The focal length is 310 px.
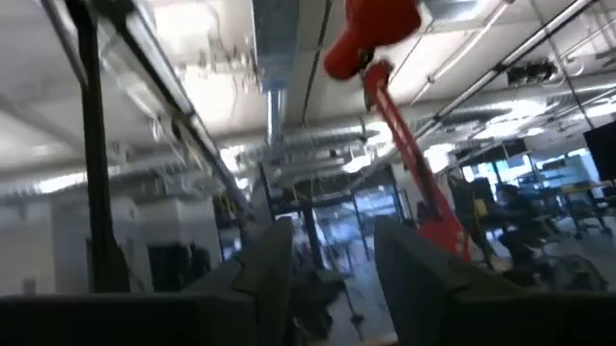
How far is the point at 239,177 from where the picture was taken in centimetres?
266.9

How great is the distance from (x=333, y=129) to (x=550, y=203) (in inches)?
148.93

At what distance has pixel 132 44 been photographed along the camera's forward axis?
3.590ft

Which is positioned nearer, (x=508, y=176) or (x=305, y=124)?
(x=305, y=124)

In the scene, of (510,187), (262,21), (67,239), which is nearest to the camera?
(262,21)

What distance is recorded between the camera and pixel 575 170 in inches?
171.49

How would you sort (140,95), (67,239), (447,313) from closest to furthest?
1. (447,313)
2. (140,95)
3. (67,239)

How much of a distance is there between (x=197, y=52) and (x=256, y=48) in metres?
0.344

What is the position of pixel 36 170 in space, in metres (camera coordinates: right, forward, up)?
(-1.981, 2.247, 0.018)

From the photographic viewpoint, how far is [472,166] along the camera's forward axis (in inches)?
184.84

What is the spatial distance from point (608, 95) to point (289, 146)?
3.040 meters

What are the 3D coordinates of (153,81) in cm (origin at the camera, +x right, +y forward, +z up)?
(-64.1, 129.0, 37.9)

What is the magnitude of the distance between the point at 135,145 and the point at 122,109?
0.543 meters

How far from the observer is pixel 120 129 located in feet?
7.258

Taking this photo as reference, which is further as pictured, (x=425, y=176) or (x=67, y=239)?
(x=67, y=239)

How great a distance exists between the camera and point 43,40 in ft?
4.638

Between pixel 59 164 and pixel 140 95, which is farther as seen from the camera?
pixel 59 164

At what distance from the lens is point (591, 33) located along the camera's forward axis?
7.503 ft

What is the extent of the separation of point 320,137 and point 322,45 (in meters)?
0.811

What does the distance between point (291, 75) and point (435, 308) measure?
70.78 inches

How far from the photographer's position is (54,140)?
6.712 ft

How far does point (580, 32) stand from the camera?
2254 mm

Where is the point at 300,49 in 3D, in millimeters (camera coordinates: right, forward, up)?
(-45, 1816, 713)
